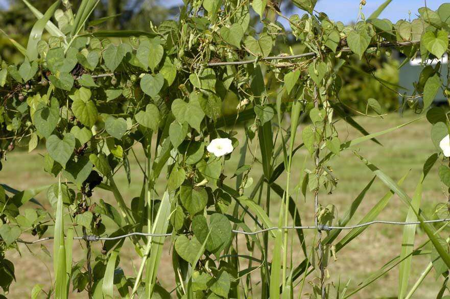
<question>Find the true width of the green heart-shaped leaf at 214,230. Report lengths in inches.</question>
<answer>2.2in</answer>
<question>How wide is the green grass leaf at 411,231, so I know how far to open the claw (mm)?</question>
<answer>16mm</answer>
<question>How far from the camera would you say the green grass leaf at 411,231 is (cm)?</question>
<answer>106.1cm</answer>
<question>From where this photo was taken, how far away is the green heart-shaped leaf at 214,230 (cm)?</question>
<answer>103.2cm</answer>
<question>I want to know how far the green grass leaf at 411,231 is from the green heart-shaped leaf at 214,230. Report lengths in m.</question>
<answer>0.262m</answer>
